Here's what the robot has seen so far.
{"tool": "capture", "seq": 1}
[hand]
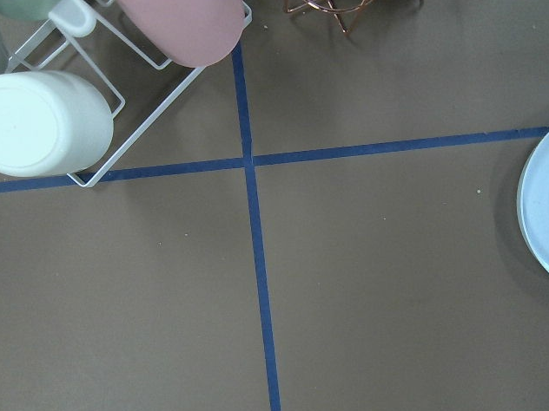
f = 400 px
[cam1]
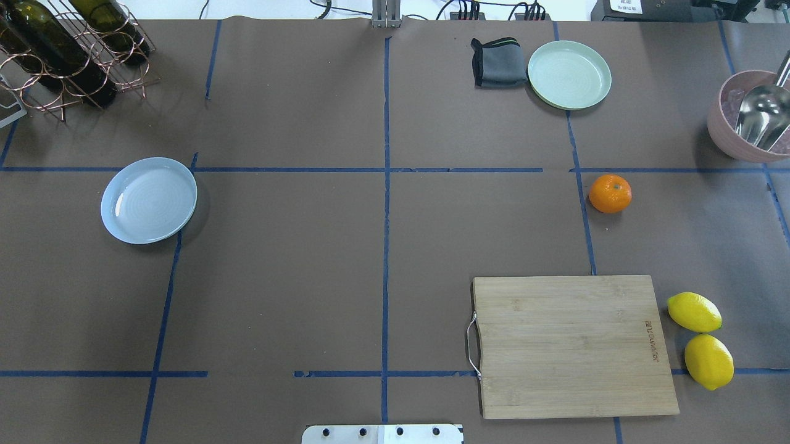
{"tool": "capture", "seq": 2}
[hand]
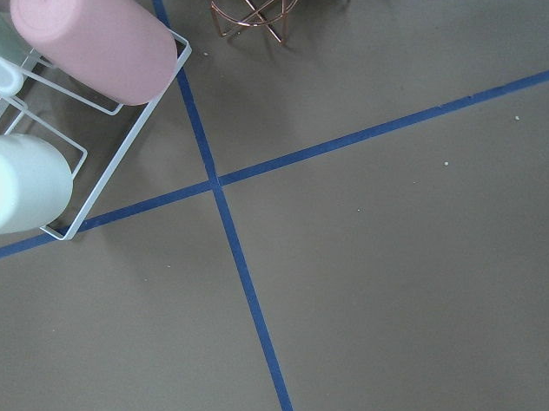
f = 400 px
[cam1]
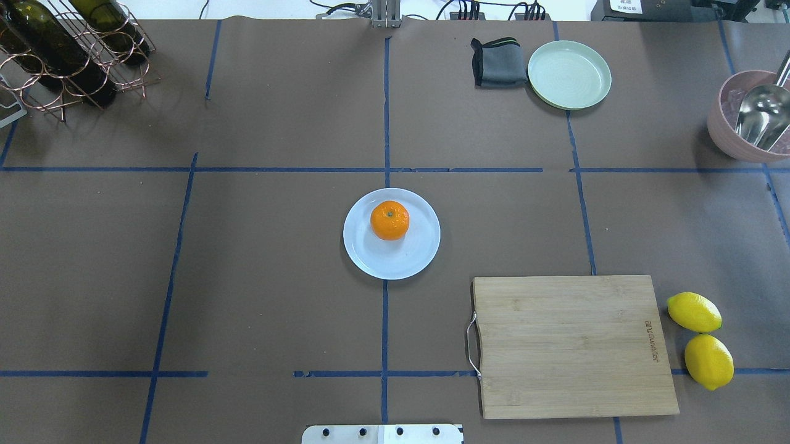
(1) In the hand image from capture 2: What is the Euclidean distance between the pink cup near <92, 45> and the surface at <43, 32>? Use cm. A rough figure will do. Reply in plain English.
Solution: About 3 centimeters.
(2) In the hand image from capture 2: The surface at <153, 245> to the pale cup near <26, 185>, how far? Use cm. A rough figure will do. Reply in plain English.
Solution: My estimate is 14 centimeters.
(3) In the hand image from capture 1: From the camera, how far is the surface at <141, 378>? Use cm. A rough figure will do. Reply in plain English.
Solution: The depth is 38 centimeters.
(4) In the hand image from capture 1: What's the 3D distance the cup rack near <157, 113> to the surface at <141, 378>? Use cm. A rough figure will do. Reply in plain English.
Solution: Roughly 25 centimeters.
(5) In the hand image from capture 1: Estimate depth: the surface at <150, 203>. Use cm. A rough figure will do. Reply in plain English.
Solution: I'd estimate 38 centimeters.
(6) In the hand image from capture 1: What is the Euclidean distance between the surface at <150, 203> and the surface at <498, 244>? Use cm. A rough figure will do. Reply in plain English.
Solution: My estimate is 34 centimeters.
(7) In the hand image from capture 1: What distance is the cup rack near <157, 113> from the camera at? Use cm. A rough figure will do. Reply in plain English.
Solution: Somewhere near 38 centimeters.
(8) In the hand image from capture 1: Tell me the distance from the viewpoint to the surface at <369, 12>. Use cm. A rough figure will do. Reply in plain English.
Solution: Roughly 39 centimeters.
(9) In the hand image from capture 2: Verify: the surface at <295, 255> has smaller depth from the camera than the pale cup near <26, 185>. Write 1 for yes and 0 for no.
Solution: 0
